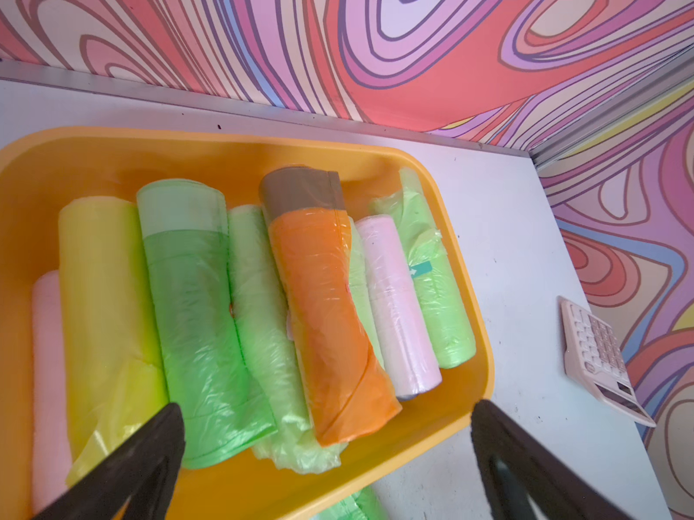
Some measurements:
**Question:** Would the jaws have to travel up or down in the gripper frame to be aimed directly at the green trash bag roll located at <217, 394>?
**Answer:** In the tool frame, pointing straight at the green trash bag roll located at <217, 394> requires the gripper to move down.

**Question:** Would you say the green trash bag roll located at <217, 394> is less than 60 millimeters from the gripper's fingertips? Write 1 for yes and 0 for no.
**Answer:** 0

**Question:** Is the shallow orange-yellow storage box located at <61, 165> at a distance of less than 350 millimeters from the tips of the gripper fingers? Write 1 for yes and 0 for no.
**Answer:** 1

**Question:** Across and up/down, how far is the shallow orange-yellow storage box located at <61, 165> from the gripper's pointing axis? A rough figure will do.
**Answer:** You'd move 173 millimeters to the left and 51 millimeters up.

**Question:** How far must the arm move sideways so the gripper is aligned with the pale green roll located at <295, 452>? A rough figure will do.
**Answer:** Approximately 16 millimeters to the left.

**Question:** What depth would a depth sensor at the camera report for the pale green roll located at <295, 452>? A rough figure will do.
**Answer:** 158 millimeters from the camera.

